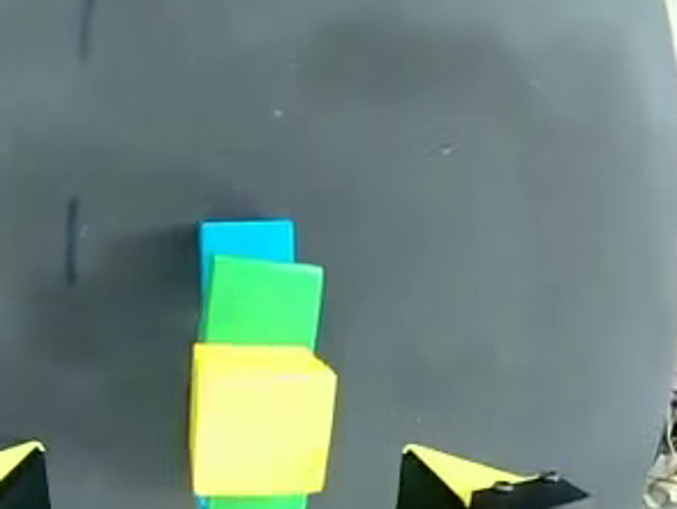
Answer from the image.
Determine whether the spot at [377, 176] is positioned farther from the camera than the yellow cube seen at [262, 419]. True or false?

true

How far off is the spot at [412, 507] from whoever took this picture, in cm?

10.4 cm

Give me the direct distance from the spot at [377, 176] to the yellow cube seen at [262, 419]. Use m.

0.129 m

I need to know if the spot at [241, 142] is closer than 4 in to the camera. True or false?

false

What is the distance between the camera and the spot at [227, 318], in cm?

12.7 cm

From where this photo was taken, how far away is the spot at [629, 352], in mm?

266 mm

